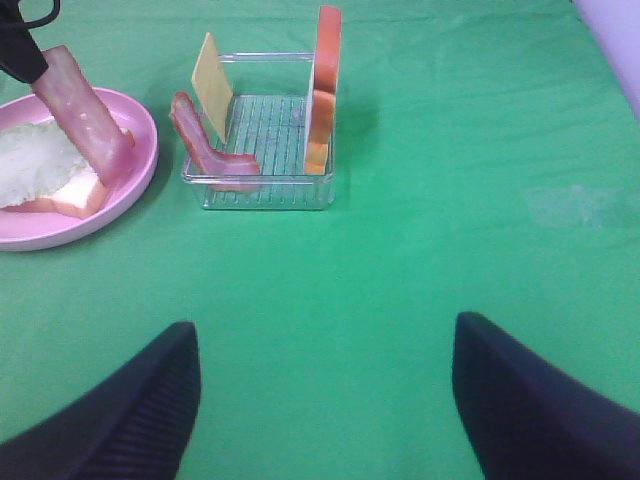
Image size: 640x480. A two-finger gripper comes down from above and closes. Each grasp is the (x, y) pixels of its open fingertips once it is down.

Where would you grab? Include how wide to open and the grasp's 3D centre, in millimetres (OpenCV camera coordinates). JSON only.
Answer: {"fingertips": [[183, 80], [235, 78]], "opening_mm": 53, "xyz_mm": [-112, -146, 511]}

